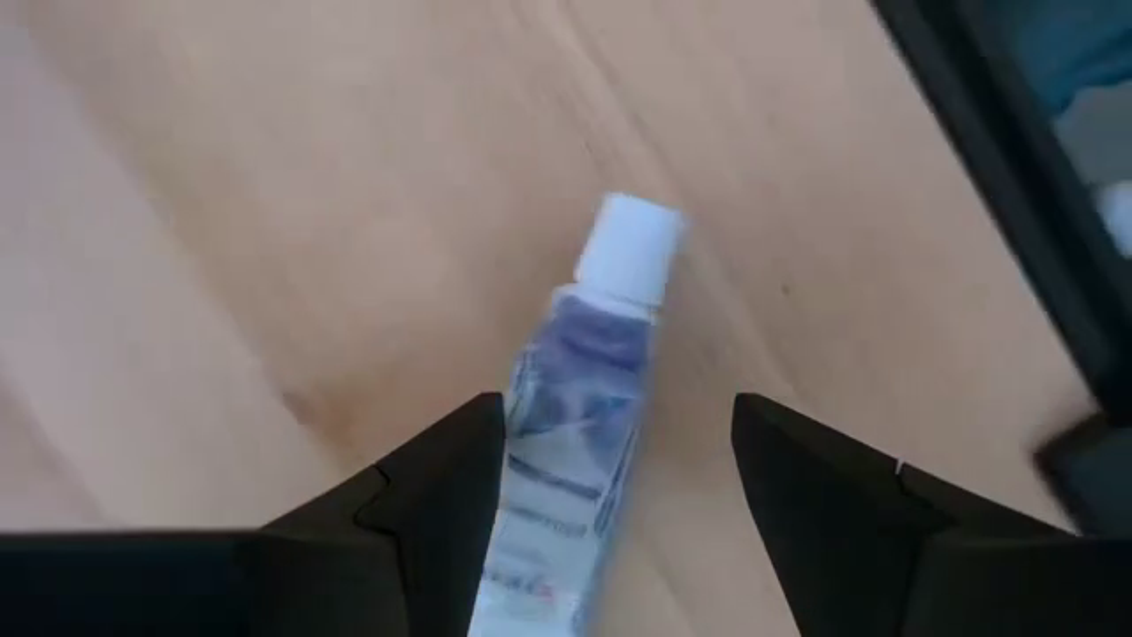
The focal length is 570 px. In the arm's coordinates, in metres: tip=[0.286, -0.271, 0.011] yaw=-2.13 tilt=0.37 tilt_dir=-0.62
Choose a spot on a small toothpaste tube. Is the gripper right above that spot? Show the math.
Small toothpaste tube: pixel (570, 416)
Where the gripper would land: (623, 423)
Offset right in the image ≈ -0.009 m
Offset up in the image ≈ 0.001 m
Image right, in the arm's axes = (cos(yaw), sin(yaw)) = (cos(-2.13), sin(-2.13)) = (-0.531, -0.848)
Image up, in the arm's axes = (-sin(yaw), cos(yaw)) = (0.848, -0.531)
Move = offset right × image right + offset up × image up = -0.009 × (-0.531, -0.848) + 0.001 × (0.848, -0.531) = (0.006, 0.007) m
New position = tip + move = (0.286, -0.271) + (0.006, 0.007) = (0.292, -0.264) m
Length of the move = √(0.006² + 0.007²) = 0.009 m
Lined up (within 0.02 m)? 0.009 < 0.02, so yes
